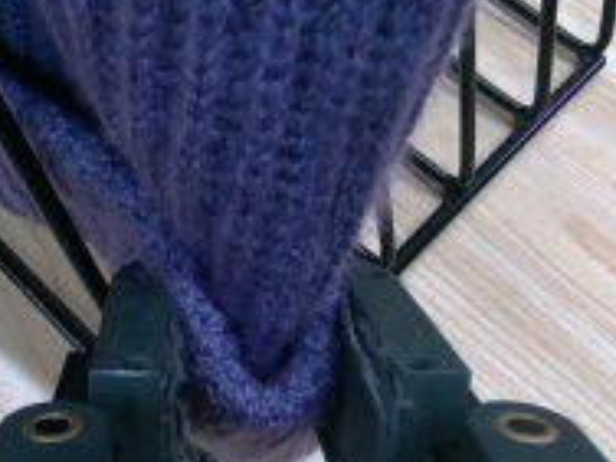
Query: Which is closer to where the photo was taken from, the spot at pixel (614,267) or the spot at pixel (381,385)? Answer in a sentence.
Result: Comparing how far the spot at pixel (614,267) and the spot at pixel (381,385) are from the camera, the nearer is the spot at pixel (381,385).
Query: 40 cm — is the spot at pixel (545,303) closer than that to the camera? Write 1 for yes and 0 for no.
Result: 1
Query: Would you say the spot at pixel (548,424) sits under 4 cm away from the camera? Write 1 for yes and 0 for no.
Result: 0
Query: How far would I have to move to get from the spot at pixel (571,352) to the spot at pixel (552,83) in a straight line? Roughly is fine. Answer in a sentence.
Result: As the crow flies, the spot at pixel (571,352) to the spot at pixel (552,83) is 8 cm.
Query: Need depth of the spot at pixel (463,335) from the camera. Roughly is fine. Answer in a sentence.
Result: The spot at pixel (463,335) is at a depth of 17 cm.
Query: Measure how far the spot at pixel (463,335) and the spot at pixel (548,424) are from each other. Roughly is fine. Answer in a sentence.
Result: Between the spot at pixel (463,335) and the spot at pixel (548,424), the distance is 10 cm.
